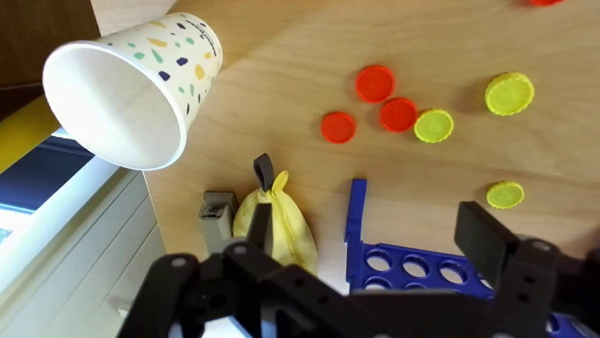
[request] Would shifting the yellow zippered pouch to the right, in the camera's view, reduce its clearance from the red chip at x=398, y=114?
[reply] Yes
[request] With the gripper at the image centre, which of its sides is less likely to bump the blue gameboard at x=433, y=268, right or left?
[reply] Left
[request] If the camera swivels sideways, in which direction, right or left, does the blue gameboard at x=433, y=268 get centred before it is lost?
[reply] Right
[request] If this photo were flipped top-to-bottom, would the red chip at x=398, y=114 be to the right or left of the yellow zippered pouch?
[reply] Right
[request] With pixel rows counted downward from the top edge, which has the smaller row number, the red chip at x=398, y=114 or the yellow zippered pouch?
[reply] The red chip
